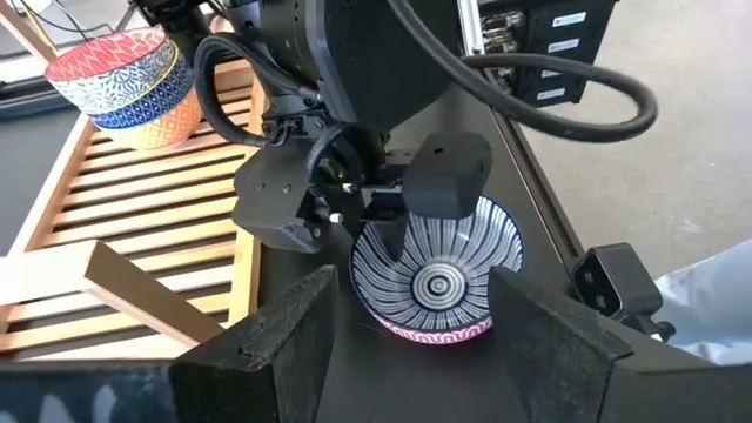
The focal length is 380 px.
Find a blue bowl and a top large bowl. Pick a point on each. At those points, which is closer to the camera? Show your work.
Blue bowl: pixel (160, 100), depth ≈ 38.8 cm
Top large bowl: pixel (113, 68), depth ≈ 34.7 cm
Compare the depths: 34.7 < 38.8
Closer: top large bowl
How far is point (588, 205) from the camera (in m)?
1.180
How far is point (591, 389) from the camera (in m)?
0.062
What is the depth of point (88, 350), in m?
0.311
